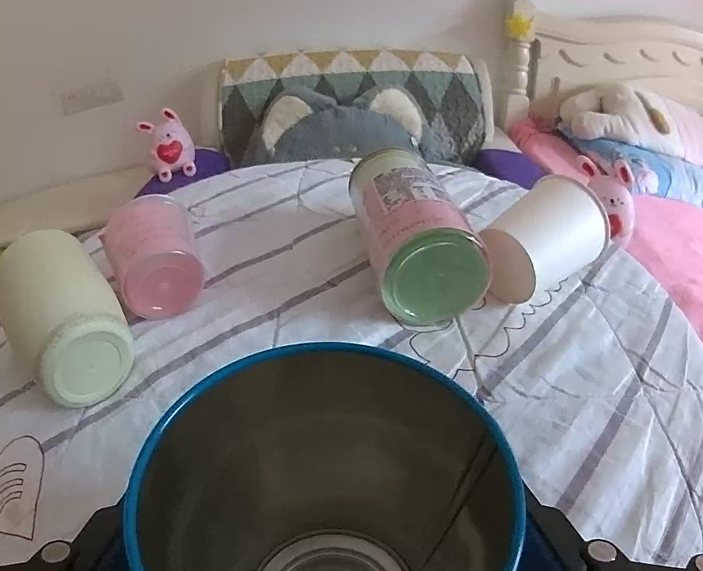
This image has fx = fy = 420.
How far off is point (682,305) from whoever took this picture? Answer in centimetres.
It's about 50.8 cm away.

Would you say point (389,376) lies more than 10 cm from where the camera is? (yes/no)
No.

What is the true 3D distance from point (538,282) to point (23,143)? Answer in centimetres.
Close to 171.6 cm.

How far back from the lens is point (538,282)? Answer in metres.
Estimated at 0.237 m.

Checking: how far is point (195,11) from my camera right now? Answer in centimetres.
97.6 cm from the camera.

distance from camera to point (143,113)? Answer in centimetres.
Around 115.9 cm.

